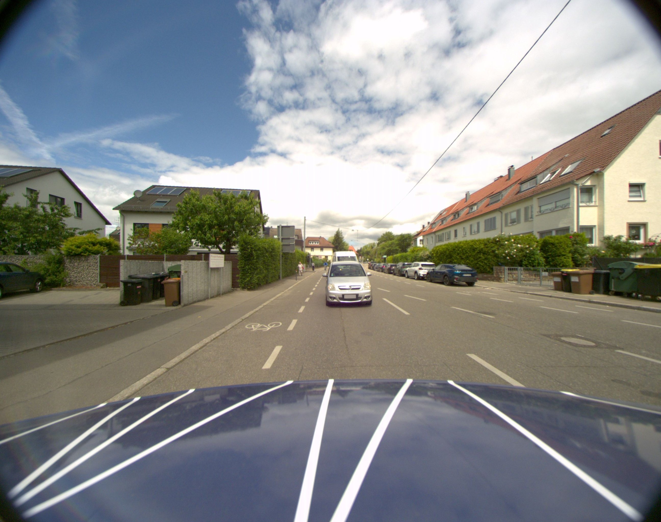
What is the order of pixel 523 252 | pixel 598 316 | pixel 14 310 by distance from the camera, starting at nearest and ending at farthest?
pixel 598 316 → pixel 14 310 → pixel 523 252

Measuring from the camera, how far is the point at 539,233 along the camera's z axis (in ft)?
65.7

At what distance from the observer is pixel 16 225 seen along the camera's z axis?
15.2 meters

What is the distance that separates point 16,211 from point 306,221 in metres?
28.9

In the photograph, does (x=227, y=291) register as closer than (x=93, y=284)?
Yes

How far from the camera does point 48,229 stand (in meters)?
17.4

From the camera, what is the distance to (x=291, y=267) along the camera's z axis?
23.7 meters

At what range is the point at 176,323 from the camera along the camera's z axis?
658 cm

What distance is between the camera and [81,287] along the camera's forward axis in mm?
12796

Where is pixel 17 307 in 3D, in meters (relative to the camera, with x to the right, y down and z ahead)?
(-11.73, 1.64, 8.65)

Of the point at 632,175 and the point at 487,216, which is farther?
the point at 487,216

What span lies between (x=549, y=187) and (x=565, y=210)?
460 cm

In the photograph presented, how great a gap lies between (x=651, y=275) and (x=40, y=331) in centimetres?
1861

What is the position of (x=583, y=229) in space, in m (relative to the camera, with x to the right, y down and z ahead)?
(18.73, -2.52, 17.25)

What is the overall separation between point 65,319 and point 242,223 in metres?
7.72

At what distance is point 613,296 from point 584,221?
34.6 feet

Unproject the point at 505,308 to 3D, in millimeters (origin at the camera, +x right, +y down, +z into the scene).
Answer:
(6321, 1622, 8474)

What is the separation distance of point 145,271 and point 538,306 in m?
16.1

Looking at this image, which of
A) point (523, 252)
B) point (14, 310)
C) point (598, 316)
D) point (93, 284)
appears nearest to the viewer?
point (598, 316)

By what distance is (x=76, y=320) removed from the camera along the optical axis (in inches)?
263

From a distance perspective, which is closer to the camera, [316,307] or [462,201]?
[316,307]

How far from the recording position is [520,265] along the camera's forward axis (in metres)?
16.3

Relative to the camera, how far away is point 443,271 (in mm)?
16186
